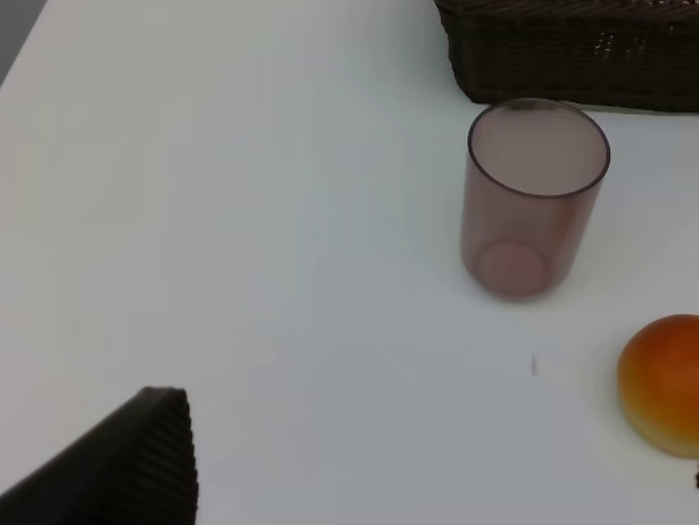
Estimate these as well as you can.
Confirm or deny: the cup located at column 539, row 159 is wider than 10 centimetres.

no

